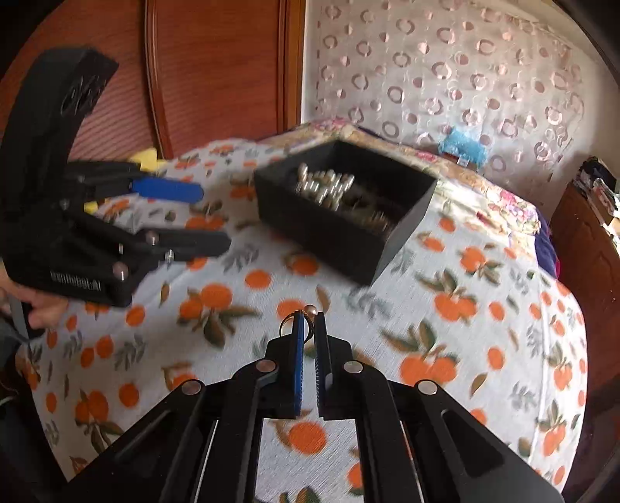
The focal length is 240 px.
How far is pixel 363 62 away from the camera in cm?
139.8

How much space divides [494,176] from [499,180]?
5.5cm

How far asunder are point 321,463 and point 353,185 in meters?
0.240

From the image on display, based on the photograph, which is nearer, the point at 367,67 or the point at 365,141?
the point at 365,141

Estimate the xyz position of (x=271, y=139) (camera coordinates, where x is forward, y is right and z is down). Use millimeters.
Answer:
(999, -171, -564)

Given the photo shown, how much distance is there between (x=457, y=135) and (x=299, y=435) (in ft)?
6.693

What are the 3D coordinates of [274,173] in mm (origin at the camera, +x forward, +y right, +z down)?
(209, -32, -80)

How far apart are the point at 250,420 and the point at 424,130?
2.069m

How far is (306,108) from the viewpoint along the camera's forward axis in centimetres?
196.4

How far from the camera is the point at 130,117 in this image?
1.786 feet

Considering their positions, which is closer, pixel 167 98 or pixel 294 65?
pixel 167 98

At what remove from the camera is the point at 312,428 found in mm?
113

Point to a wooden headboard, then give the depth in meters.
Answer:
(217, 69), 0.691 meters

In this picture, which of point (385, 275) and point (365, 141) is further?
point (365, 141)

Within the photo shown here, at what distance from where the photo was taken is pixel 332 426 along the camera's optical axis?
0.114 meters

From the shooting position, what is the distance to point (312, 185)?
0.712ft

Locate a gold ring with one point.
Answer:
(290, 321)

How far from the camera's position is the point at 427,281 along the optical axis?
187 millimetres

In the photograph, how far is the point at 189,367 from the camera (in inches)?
5.26
